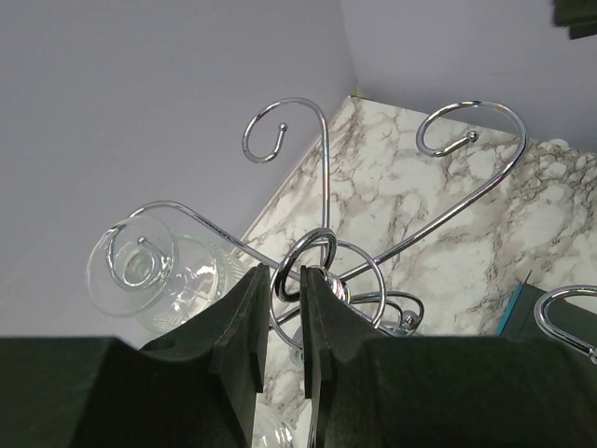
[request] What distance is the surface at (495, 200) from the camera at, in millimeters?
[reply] approximately 518 mm
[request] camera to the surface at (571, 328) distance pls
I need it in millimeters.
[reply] approximately 375 mm
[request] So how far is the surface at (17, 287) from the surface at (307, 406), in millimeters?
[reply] approximately 348 mm
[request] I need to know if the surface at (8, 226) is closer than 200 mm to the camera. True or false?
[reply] false
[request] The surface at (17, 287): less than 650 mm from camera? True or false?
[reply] true
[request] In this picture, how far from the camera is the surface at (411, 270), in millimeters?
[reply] approximately 501 mm
